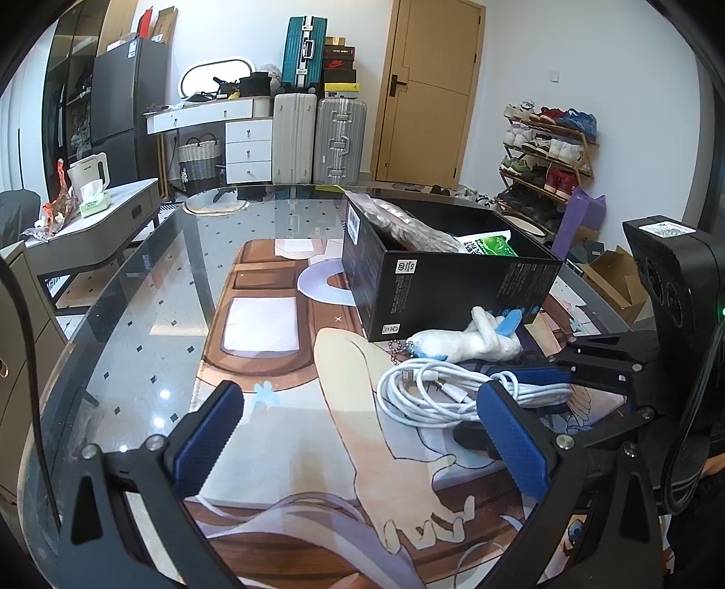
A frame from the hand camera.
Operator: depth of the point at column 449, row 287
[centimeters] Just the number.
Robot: 18.6
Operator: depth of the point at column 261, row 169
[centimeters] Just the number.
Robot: 176.5
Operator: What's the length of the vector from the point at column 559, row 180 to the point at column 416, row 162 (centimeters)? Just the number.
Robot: 148.7
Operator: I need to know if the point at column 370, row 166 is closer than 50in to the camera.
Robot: No.
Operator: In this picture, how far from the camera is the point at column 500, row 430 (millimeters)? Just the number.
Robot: 87
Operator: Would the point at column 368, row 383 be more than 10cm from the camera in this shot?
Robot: Yes.
